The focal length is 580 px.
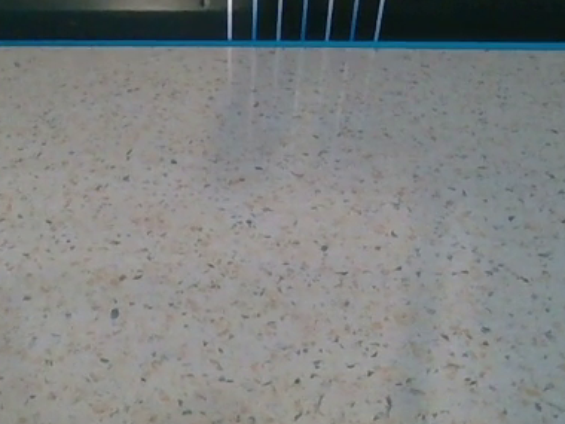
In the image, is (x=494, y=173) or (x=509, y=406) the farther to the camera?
(x=494, y=173)

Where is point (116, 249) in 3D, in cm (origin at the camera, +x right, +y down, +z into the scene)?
(-7.4, 1.7, 25.1)

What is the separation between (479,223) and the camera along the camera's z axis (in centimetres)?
27.9

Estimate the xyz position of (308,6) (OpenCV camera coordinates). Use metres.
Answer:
(0.017, -0.150, 0.443)

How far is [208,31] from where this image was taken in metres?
0.45

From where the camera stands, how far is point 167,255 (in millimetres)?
250

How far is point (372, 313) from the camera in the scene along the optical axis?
0.23 meters

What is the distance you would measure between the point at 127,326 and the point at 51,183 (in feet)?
0.35

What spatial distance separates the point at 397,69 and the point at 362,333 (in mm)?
229

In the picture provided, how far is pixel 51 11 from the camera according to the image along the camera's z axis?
0.43 metres

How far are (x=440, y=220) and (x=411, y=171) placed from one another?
0.130ft

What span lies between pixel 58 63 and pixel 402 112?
228 mm

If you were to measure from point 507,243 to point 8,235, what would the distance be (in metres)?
0.23

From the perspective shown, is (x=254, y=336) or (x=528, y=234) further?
(x=528, y=234)

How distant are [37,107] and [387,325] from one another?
0.24 m

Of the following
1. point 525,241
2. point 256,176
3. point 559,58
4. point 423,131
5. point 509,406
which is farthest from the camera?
point 559,58

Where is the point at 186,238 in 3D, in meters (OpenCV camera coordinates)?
(-0.044, 0.012, 0.259)

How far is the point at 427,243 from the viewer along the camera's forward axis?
0.875ft

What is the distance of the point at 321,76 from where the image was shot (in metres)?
0.39

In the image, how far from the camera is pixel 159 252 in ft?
0.82

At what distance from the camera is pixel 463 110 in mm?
361

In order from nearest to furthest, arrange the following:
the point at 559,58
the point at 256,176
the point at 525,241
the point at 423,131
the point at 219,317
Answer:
the point at 219,317 < the point at 525,241 < the point at 256,176 < the point at 423,131 < the point at 559,58
